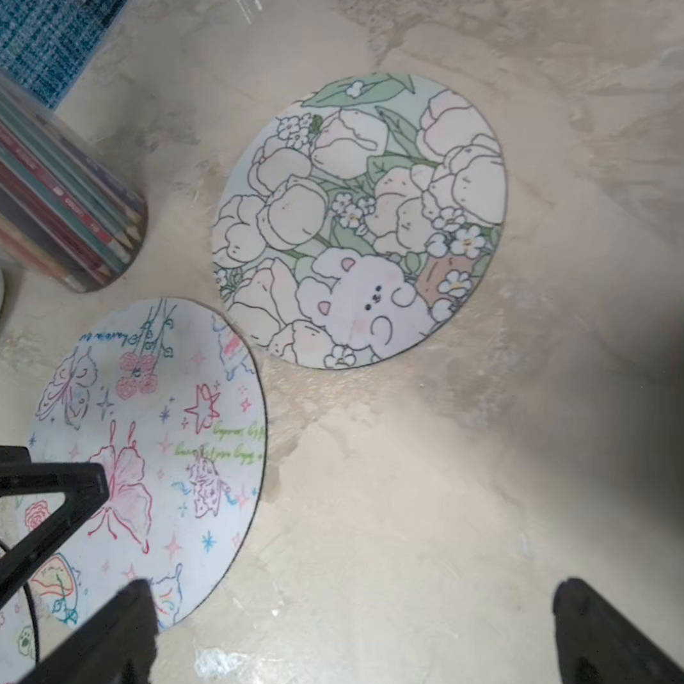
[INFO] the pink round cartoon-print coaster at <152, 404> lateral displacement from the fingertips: Left: 5 inches
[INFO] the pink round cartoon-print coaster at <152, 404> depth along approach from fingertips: 6 inches
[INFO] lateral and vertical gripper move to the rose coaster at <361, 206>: Right: 0 inches, up: 2 inches
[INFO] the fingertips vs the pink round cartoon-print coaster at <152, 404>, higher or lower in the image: Lower
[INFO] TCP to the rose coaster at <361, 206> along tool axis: 8 inches
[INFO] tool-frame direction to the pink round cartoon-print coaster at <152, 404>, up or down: Down
